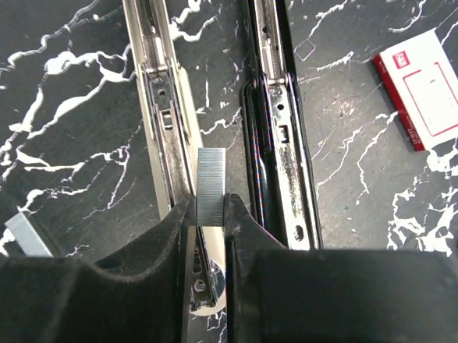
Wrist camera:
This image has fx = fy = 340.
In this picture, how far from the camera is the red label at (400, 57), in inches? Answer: Close to 8.4 in.
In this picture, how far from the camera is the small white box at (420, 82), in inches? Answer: Close to 8.4 in.
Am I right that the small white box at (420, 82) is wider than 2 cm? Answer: yes
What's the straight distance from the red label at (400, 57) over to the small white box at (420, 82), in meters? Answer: Approximately 0.020 m.
